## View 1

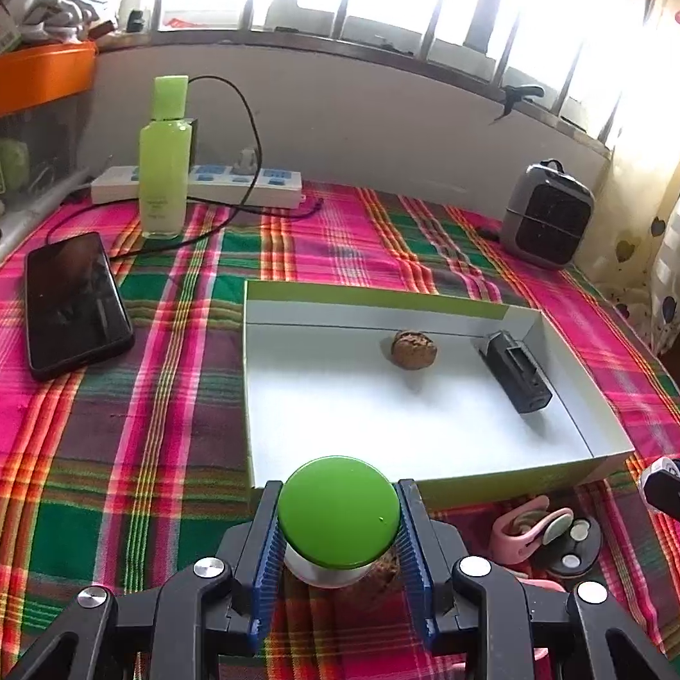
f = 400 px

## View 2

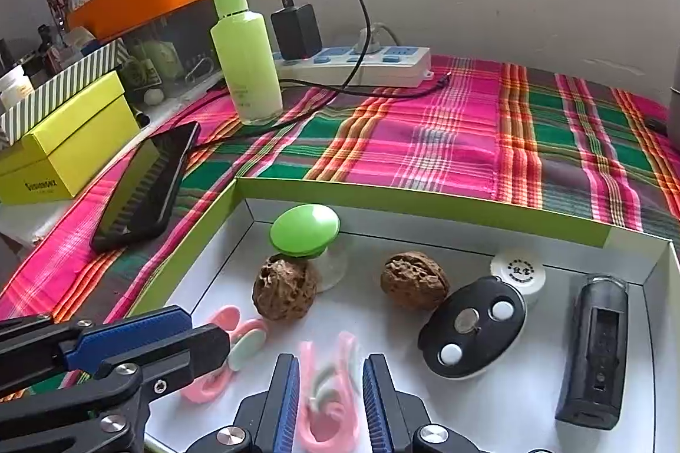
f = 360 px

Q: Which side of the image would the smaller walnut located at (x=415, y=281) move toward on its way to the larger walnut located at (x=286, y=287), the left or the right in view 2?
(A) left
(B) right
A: (A)
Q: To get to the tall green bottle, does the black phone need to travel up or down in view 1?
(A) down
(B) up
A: (B)
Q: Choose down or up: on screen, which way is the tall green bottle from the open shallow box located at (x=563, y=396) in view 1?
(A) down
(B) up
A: (B)
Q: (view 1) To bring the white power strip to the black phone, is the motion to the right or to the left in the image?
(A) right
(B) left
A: (B)
